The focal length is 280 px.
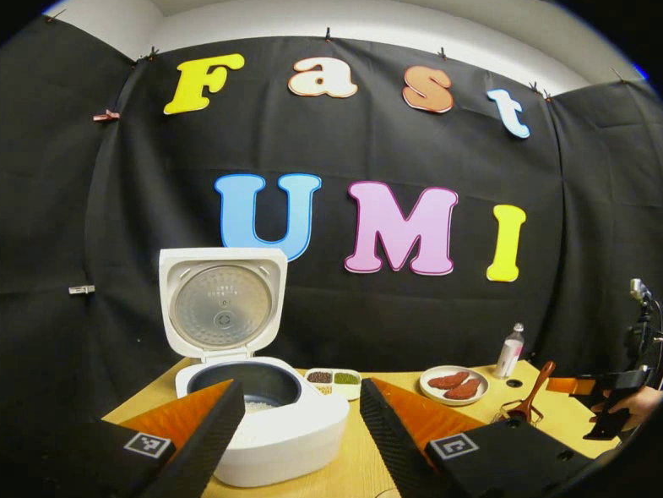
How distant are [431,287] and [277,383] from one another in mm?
564

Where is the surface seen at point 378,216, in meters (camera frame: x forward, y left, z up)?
(0.796, -0.143, 0.109)

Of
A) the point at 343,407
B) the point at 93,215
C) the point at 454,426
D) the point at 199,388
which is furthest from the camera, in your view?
the point at 93,215

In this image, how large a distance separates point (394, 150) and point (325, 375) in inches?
31.30

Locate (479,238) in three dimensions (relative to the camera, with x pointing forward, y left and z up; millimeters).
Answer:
(811, -498, 46)

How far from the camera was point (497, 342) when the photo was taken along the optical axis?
0.839 meters

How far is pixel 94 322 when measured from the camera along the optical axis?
0.651 meters

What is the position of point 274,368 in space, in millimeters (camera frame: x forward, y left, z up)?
(476, 108, -266)

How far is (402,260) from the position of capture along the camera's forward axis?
2.636 feet

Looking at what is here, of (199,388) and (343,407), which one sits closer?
(343,407)

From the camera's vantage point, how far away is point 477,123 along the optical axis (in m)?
0.789

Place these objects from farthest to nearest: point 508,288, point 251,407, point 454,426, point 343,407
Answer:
1. point 508,288
2. point 251,407
3. point 343,407
4. point 454,426

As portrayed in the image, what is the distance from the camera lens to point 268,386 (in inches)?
18.37

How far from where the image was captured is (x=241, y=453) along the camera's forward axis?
208 mm

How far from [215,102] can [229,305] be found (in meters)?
0.772

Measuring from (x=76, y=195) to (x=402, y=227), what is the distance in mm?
1090

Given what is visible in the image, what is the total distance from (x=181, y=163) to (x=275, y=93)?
1.365ft

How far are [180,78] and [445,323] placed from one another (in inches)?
54.36

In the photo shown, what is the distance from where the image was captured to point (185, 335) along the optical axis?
1.366ft

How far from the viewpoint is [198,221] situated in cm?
75.9

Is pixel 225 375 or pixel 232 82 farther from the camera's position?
pixel 232 82

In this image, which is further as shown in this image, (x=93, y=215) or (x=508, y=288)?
(x=508, y=288)

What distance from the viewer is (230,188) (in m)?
0.765
